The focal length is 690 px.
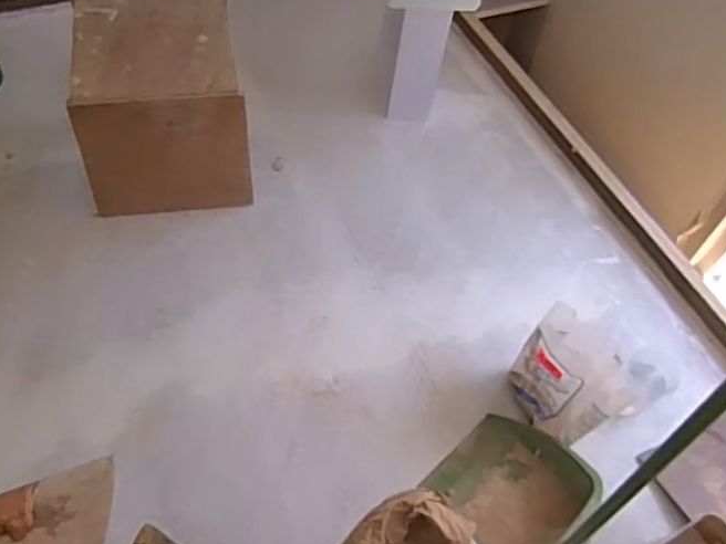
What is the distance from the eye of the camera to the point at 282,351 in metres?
1.295

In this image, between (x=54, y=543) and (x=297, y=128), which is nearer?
(x=54, y=543)

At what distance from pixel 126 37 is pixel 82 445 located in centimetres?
78.5

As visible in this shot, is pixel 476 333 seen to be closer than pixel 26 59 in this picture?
Yes

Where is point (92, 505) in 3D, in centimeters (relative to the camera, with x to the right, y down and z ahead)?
(-20.1, 17.3, 49.3)

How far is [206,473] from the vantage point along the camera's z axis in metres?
1.143

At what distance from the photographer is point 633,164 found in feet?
6.911

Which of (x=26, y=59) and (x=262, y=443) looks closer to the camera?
(x=262, y=443)

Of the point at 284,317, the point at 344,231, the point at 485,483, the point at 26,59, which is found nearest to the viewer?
the point at 485,483

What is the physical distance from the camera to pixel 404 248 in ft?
4.903

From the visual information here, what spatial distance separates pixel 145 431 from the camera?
1.181 metres

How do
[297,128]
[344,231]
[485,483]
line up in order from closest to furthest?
[485,483]
[344,231]
[297,128]

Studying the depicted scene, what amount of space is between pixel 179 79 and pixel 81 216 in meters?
0.383

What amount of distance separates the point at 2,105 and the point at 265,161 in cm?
74.9

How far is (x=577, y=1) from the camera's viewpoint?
2.162m

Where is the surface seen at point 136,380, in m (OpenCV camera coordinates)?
(-0.416, 0.200, 1.229)

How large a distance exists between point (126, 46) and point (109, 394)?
26.39 inches

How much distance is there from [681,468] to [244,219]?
3.171 feet

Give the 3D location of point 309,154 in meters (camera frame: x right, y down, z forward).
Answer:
(-0.134, -0.280, 1.649)

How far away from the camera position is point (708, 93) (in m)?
1.820

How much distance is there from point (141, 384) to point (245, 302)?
251 millimetres

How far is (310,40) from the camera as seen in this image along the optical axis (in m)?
1.924

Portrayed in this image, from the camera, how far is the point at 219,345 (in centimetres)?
127.9
